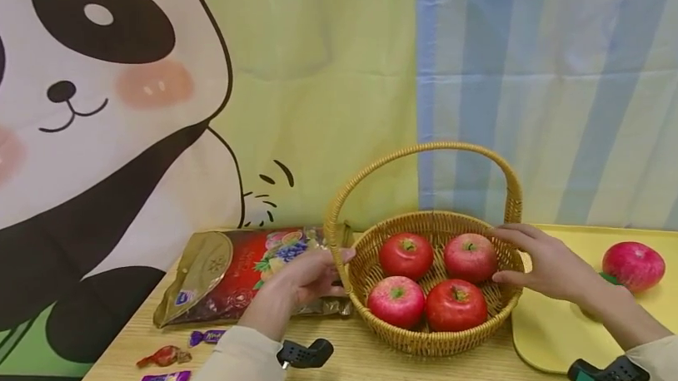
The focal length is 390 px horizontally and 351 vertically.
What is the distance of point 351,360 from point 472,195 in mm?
336

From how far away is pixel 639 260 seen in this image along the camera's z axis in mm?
485

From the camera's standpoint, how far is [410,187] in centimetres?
64.4

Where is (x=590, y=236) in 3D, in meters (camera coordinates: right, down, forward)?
(0.419, 0.085, 0.590)

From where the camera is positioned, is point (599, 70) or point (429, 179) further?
point (429, 179)

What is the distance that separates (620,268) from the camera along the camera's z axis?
1.628 feet

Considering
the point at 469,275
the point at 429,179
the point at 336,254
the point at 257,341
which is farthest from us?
the point at 429,179

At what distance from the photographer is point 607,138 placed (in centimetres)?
53.9

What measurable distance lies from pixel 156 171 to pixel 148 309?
233 millimetres

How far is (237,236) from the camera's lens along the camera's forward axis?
0.710 meters

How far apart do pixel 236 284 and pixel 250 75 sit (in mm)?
336

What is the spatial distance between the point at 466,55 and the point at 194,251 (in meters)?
0.549

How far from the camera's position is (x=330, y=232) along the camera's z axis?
45.5 cm

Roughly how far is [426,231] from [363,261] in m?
0.125

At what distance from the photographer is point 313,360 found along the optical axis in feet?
1.435

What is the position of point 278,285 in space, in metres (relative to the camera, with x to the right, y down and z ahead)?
(-0.072, 0.128, 0.490)

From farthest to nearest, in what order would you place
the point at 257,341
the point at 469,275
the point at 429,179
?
the point at 429,179, the point at 469,275, the point at 257,341

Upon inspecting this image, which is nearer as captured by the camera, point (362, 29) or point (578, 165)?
point (362, 29)

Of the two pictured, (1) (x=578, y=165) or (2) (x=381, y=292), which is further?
(1) (x=578, y=165)

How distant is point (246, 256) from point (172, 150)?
21.6 cm

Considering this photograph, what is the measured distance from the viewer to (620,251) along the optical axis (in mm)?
516

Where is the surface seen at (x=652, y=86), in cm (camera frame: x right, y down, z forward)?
(43.4, -16.3, 48.4)

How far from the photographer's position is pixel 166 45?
577 mm
